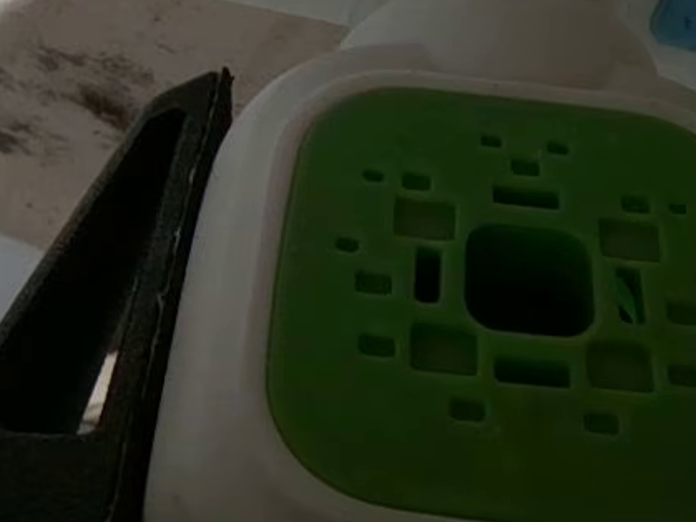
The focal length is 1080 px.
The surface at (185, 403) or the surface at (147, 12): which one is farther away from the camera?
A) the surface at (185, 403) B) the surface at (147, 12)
B
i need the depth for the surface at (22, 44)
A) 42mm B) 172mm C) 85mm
B
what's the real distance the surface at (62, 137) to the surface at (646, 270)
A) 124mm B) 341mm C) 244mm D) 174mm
A
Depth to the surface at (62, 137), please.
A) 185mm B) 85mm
A
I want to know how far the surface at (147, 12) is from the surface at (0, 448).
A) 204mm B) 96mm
B
